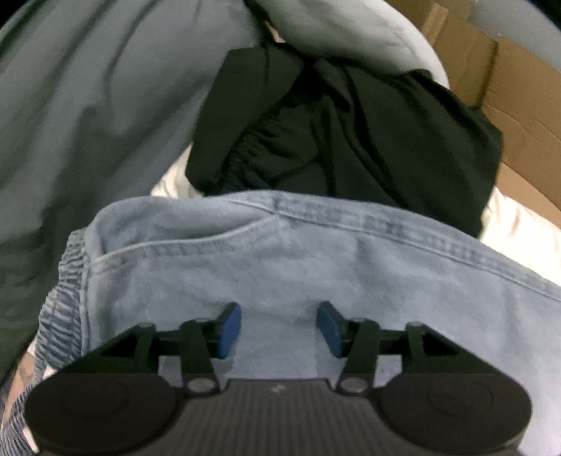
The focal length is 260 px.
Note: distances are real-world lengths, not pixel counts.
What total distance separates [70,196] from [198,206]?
0.394 feet

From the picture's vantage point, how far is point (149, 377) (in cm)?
5.6

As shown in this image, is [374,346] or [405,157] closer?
[374,346]

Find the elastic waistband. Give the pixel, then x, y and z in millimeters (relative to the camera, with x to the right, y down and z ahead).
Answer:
[66,291], at (-138, 36, 123)

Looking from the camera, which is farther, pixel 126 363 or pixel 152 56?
pixel 152 56

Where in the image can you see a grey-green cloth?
(87,105)

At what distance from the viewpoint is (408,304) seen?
0.130m

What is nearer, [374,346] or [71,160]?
[374,346]

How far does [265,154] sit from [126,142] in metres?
0.109

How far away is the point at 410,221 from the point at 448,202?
3.5 centimetres

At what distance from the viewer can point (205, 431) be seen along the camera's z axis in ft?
0.139

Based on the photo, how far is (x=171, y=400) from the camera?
49 mm

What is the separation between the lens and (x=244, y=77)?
6.65 inches

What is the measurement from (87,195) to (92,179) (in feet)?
0.046

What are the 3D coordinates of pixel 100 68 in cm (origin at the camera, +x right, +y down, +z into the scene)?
(-12.8, -11.8, 12.1)

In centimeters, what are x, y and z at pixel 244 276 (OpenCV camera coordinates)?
(-2.1, 2.2, 14.3)

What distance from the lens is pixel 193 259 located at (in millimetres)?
142

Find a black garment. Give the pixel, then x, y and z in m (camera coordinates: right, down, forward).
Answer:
(344, 133), at (0.043, -0.070, 0.167)

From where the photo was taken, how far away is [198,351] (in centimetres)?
7.5

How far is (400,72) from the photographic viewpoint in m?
0.158
